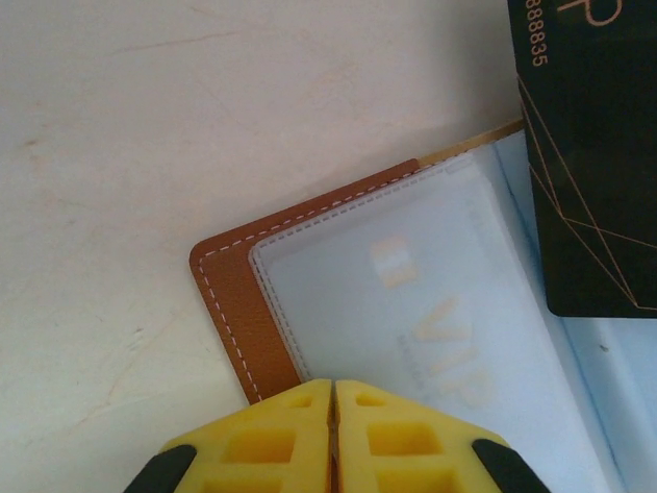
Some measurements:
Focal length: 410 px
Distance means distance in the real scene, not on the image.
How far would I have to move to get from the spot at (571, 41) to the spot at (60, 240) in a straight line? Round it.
11 cm

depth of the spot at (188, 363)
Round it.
9 cm

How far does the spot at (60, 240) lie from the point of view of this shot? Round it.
8 cm

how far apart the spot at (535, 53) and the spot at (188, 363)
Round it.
10 cm

